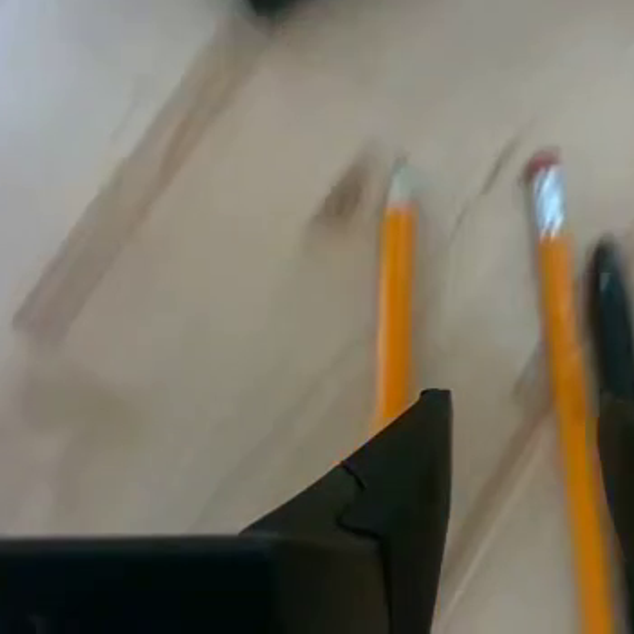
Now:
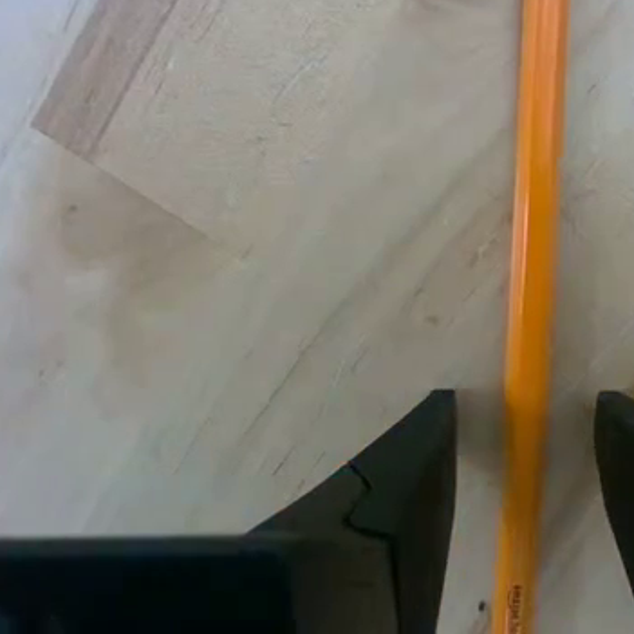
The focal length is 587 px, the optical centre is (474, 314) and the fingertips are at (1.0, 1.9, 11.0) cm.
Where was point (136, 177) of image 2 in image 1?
[93, 359]
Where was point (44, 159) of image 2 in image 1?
[18, 349]
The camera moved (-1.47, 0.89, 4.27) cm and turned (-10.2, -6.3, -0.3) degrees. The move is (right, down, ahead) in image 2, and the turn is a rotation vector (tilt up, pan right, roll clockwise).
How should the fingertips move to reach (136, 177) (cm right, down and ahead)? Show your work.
In image 1: (93, 359)
Lens distortion: small
With the camera's turn undone = (93, 359) rotated by (10.2, 6.3, 0.3) degrees = (178, 253)
Shift in y = 253 − 177 = 76 px
Pixels from centre = 253 − 314 = -61 px
Depth = (focal length × move down − pixels from centre × move ahead) ÷ shift = (587 × 0.89 − (-61) × 4.27) ÷ 76 = (522.43 − (-260.47)) ÷ 76 = 782.9 ÷ 76 = 10.3 cm
Right of the camera = (x − centre x) × depth ÷ focal length = (136 − 474) × 10.3 ÷ 587 = -5.9 cm
Down from the camera = (y − centre y) × depth ÷ focal length = (177 − 314) × 10.3 ÷ 587 = -2.4 cm
From the fingertips = (right, down, depth) − fingertips = (-5.9, -2.4, 10.3) − (1.0, 1.9, 11.0) = (-6.9, -4.3, -0.7) cm
Between the fingers? no
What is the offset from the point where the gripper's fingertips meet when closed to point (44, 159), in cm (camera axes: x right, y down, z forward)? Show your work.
In image 1: (18, 349)
Lens distortion: small
With the camera's turn undone = (18, 349) rotated by (10.2, 6.3, 0.3) degrees = (112, 243)
Shift in y = 243 − 159 = 84 px
Pixels from centre = 243 − 314 = -71 px
Depth = (focal length × move down − pixels from centre × move ahead) ÷ shift = (587 × 0.89 − (-71) × 4.27) ÷ 84 = (522.43 − (-303.17)) ÷ 84 = 825.6 ÷ 84 = 9.8 cm
Right of the camera = (x − centre x) × depth ÷ focal length = (44 − 474) × 9.8 ÷ 587 = -7.2 cm
Down from the camera = (y − centre y) × depth ÷ focal length = (159 − 314) × 9.8 ÷ 587 = -2.6 cm
From the fingertips = (right, down, depth) − fingertips = (-7.2, -2.6, 9.8) − (1.0, 1.9, 11.0) = (-8.2, -4.5, -1.2) cm
Between the fingers? no
